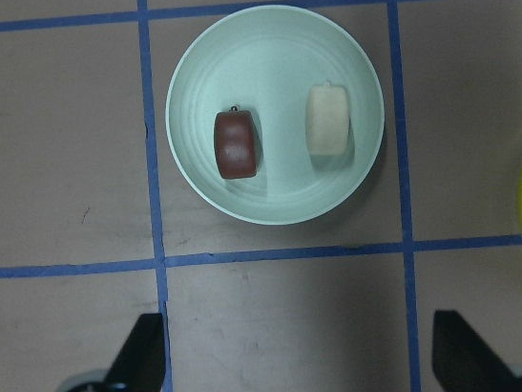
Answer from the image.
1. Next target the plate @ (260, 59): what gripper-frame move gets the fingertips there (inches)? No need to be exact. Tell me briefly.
It's 1 inch left, 5 inches up and 11 inches forward.
